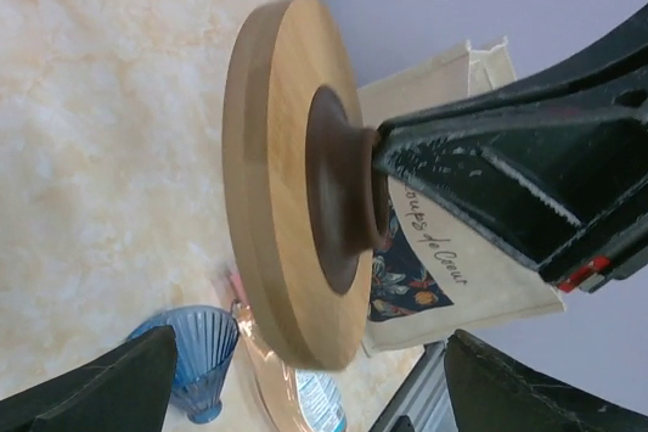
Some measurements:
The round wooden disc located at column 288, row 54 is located 8 cm from the end effector's fingertips.
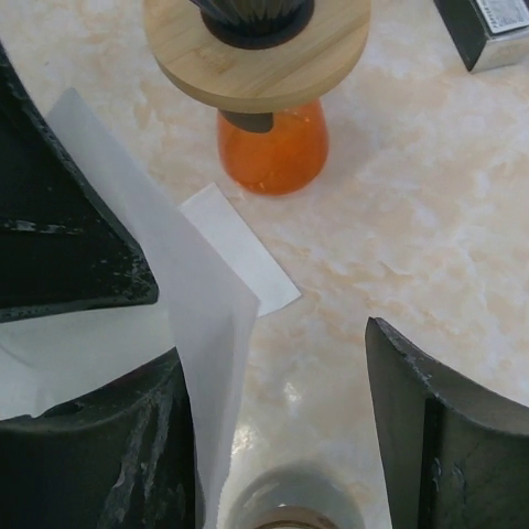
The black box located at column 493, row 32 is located 33 cm from the end effector's fingertips.
